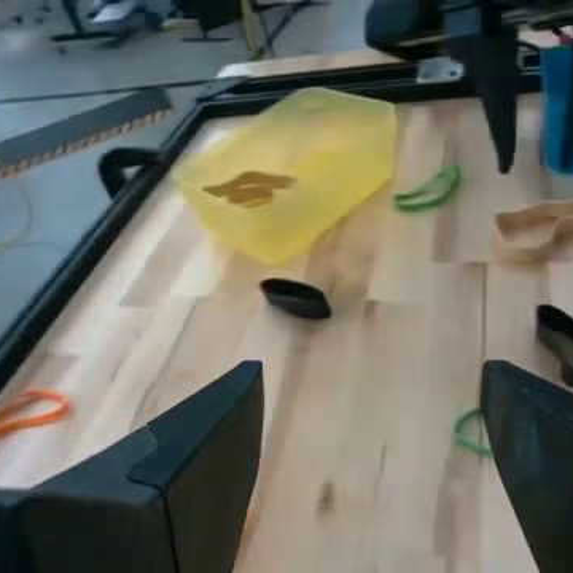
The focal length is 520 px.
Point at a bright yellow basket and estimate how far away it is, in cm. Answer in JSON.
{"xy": [282, 156], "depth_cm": 53.4}
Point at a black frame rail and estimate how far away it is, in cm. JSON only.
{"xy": [236, 96], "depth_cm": 68.3}
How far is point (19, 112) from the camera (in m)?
3.455
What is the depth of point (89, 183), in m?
2.545
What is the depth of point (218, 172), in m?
0.499
